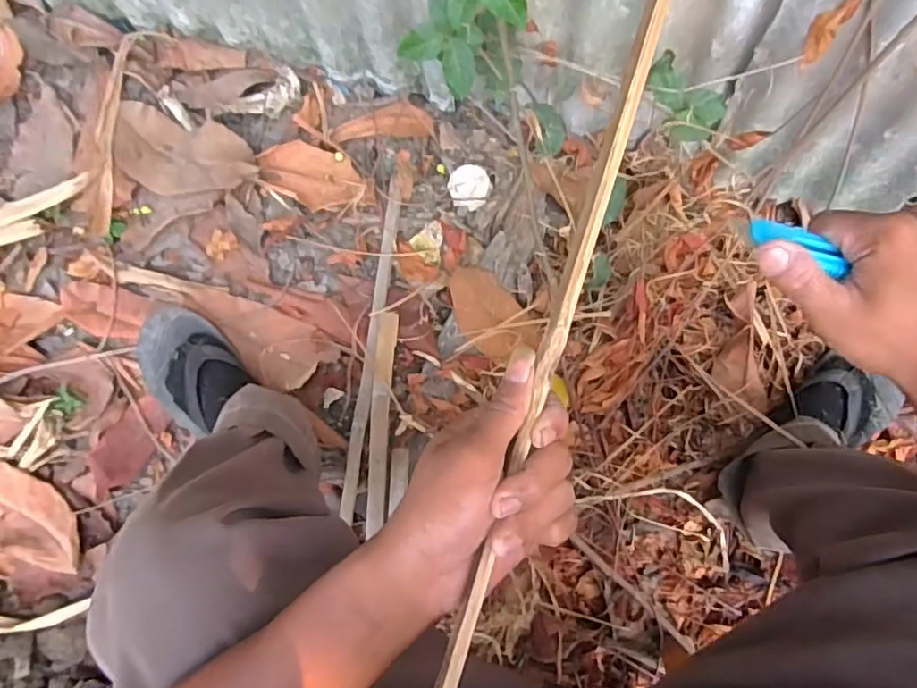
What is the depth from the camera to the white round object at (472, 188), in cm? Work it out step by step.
Edges: (468, 164), (468, 212)
True span parallel to the image plane ~ 6.5 cm
Span in the image = 212 - 164 = 48 px
Focal length ~ 610 px
Distance = focal length * true span / span in the image = 610 * 6.5 / 48 = 82.6 cm
